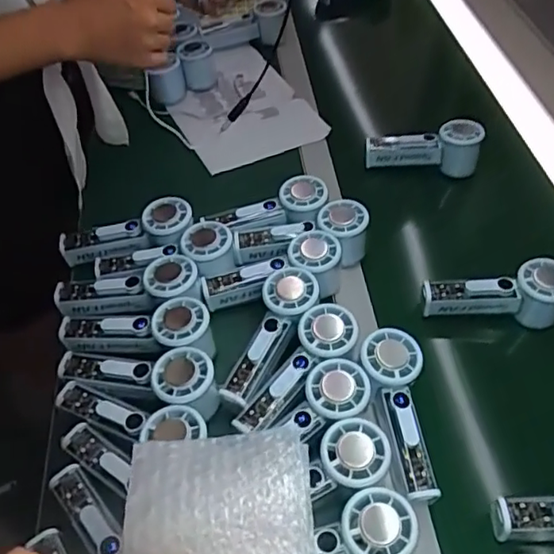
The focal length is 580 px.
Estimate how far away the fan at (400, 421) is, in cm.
51.6
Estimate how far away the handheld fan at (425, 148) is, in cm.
77.3
